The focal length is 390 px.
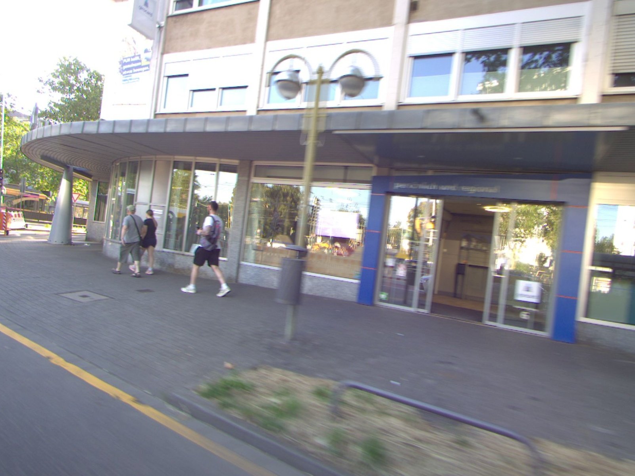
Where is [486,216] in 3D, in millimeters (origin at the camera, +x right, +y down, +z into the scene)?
(5502, -657, 12531)

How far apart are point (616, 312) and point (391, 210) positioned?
4.59 m

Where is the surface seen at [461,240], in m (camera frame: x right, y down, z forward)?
(4.79, 0.10, 12.81)

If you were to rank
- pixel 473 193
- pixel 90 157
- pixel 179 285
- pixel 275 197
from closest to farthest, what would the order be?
pixel 473 193 → pixel 179 285 → pixel 90 157 → pixel 275 197

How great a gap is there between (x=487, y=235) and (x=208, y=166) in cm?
882

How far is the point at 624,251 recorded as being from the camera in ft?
21.7

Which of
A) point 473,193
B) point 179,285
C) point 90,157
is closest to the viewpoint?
point 473,193

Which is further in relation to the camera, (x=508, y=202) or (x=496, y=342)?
(x=508, y=202)

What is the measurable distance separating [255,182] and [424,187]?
14.1 feet

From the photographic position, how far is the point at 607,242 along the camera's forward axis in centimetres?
693

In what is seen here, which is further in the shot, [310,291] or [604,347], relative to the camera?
[310,291]

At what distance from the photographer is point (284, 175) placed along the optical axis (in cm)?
1027

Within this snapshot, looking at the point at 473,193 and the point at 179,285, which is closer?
the point at 473,193

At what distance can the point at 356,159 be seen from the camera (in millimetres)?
8367

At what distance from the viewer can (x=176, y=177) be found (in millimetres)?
11061

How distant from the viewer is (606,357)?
596 centimetres

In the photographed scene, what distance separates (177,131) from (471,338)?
6.76 meters

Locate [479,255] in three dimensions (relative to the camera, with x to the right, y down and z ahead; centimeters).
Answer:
(527, 54, 1254)

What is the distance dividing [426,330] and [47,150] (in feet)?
41.2

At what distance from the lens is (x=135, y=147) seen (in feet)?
33.8

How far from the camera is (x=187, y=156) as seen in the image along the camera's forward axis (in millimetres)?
10571

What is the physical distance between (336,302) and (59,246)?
41.8 ft

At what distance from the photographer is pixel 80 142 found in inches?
420
